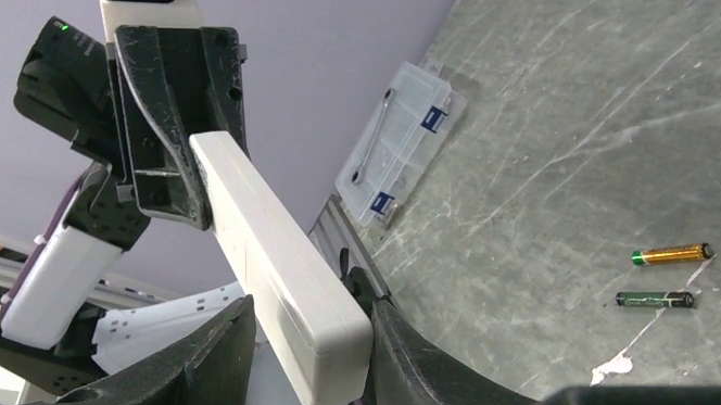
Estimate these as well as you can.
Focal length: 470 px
Q: how much left or right till im lined up with the thin greenish battery located at (644, 300)
Tell me briefly.
A: Maybe 8.3 in to the right.
Q: Would the thin greenish battery located at (644, 300) remain out ahead of the end effector after it moves 2 in forward? Return a boolean.
A: true
